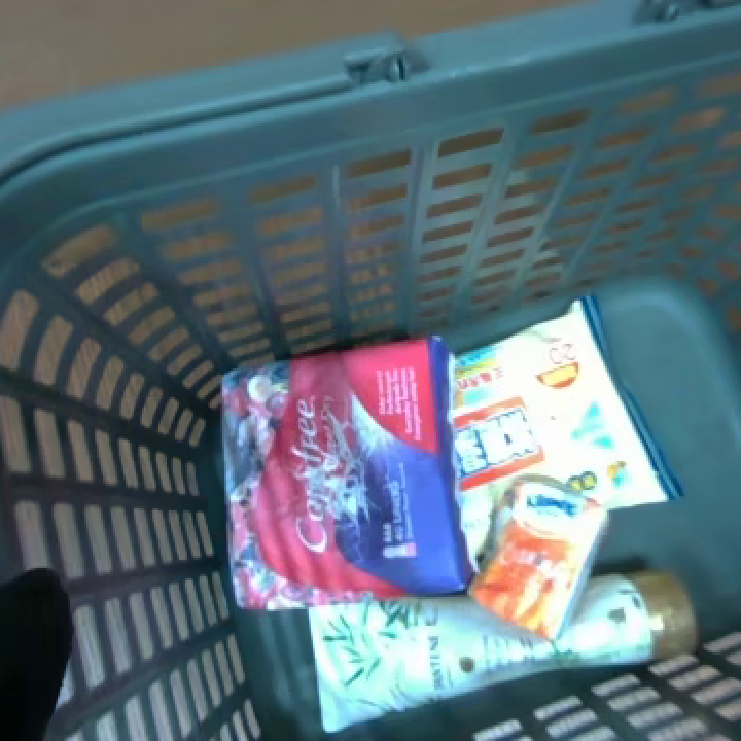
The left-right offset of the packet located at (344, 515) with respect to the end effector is 3.2 centimetres left.
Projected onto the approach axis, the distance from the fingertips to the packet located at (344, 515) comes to 20.5 centimetres.
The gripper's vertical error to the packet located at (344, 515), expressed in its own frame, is 14.4 centimetres down.
